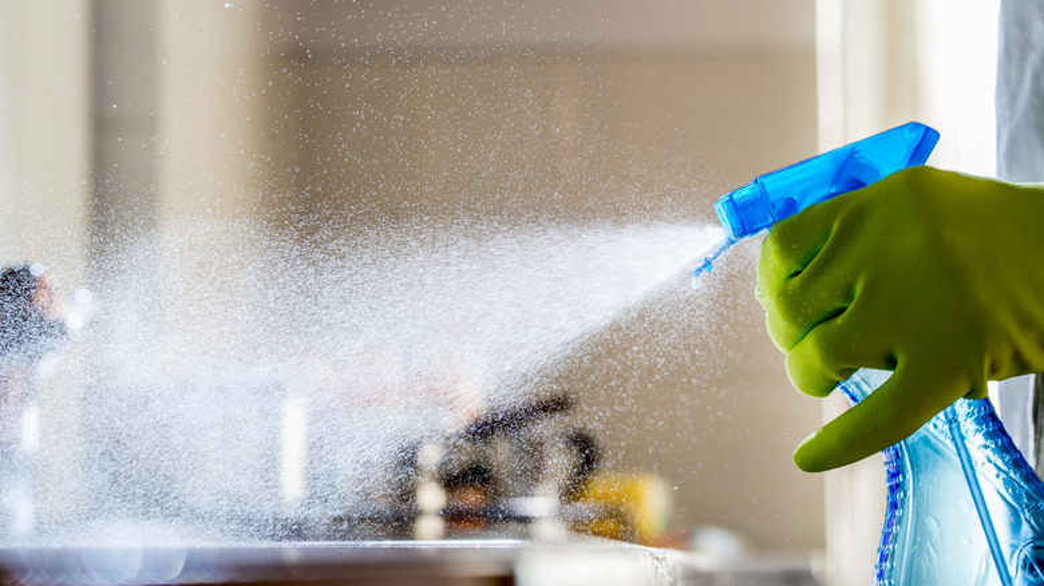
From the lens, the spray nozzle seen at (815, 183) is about 38.0 cm away.
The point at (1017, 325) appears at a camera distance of 36.7 cm.
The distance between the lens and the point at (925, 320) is 36.0 cm.
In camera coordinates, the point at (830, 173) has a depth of 38.1 cm.
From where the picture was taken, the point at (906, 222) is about 36.4 cm away.
